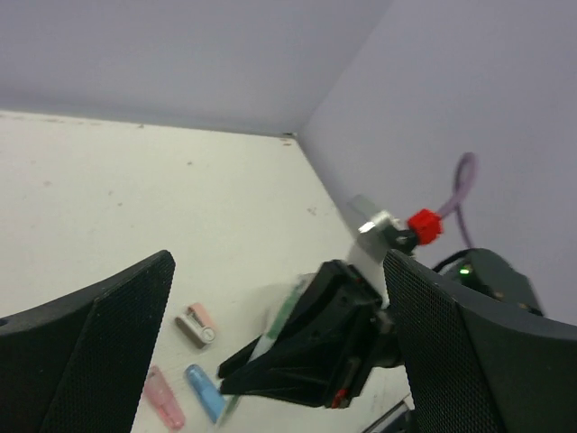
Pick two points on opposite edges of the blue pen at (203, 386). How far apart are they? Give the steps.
Actual size ≈ 7.4 cm
Endpoints: (190, 366), (220, 413)
Size in pixels = sqrt((220 - 190)^2 + (413 - 366)^2) = 56 px
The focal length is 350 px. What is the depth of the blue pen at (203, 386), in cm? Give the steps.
Distance = focal length * actual size / size in pixels = 350 * 7.4 / 56 = 46.2 cm
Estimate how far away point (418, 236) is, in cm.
23.2
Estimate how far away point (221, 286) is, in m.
0.602
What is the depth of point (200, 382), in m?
0.478
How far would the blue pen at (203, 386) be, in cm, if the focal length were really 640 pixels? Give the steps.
Distance = focal length * actual size / size in pixels = 640 * 7.4 / 56 = 84.6 cm
